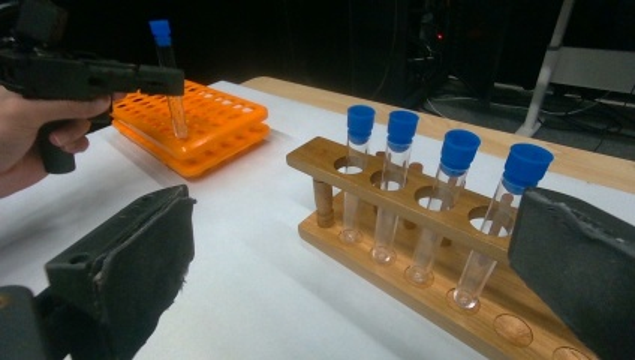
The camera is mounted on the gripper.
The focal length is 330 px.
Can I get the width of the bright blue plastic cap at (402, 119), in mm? 14 mm
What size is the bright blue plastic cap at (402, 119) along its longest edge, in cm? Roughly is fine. 2 cm
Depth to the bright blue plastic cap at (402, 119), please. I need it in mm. 180 mm
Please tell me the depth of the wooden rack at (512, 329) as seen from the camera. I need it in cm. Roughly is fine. 19 cm
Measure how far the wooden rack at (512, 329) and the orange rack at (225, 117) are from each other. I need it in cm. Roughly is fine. 34 cm
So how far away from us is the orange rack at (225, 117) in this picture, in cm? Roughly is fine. 39 cm
